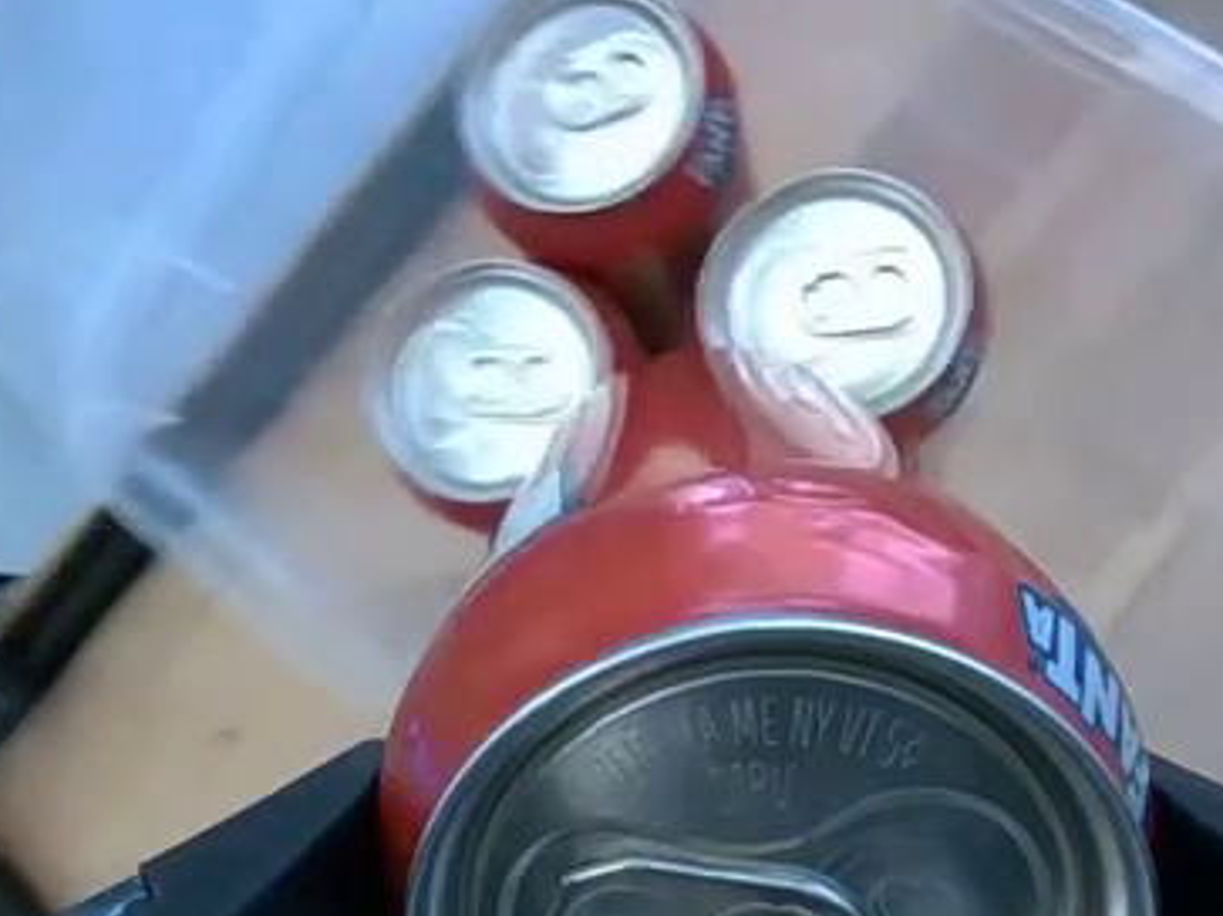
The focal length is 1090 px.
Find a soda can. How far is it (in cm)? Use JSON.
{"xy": [503, 345], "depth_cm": 25.3}
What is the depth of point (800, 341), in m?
0.231
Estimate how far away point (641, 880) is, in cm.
7.7
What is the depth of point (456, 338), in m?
0.257
